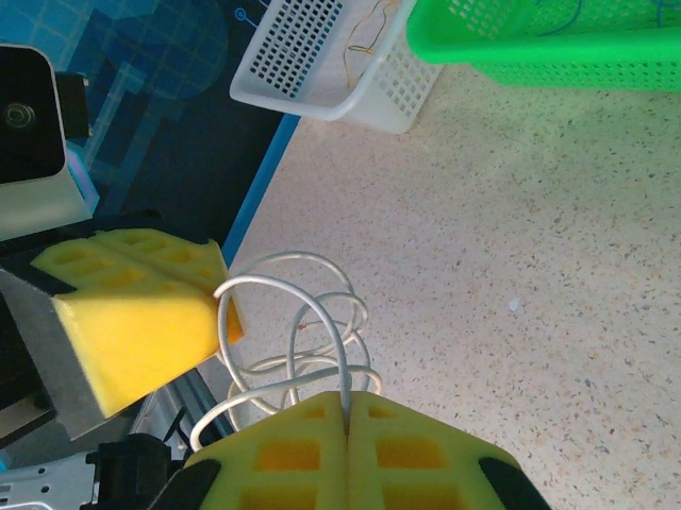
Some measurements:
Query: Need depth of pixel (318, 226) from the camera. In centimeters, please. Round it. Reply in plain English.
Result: Seen from the camera, pixel (318, 226) lies at a depth of 53 cm.
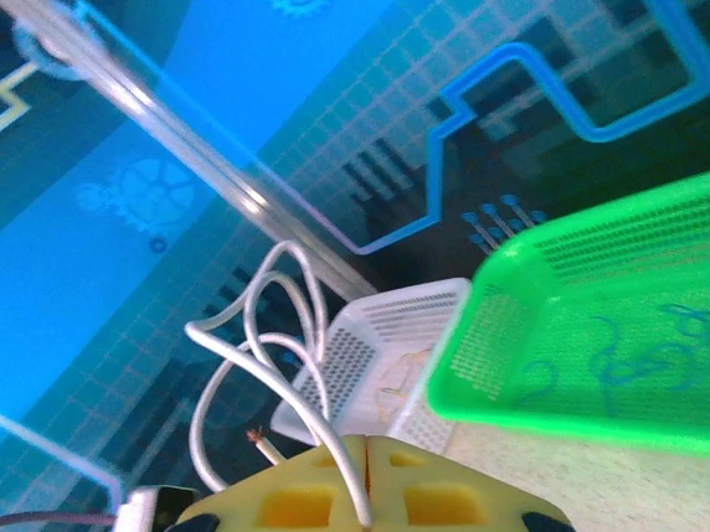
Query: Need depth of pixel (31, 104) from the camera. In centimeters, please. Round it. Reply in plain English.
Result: Seen from the camera, pixel (31, 104) lies at a depth of 76 cm.
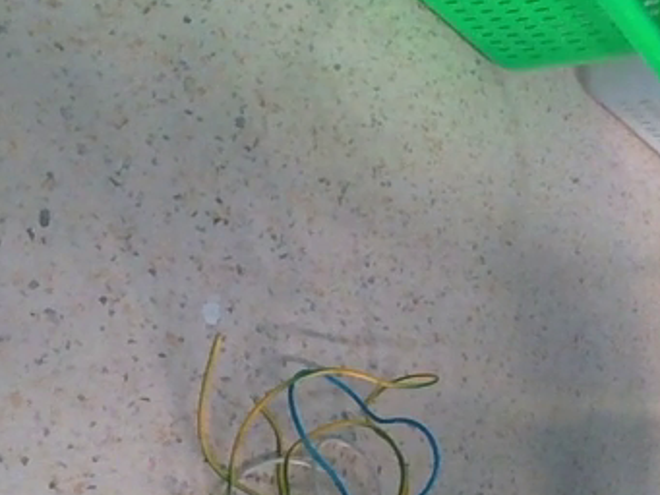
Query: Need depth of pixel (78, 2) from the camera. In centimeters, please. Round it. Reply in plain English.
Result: Seen from the camera, pixel (78, 2) lies at a depth of 24 cm.
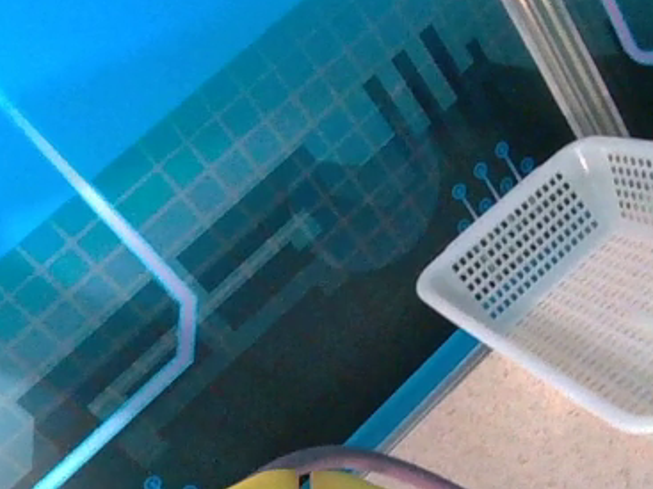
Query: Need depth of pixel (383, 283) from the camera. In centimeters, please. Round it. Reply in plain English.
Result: Seen from the camera, pixel (383, 283) lies at a depth of 79 cm.
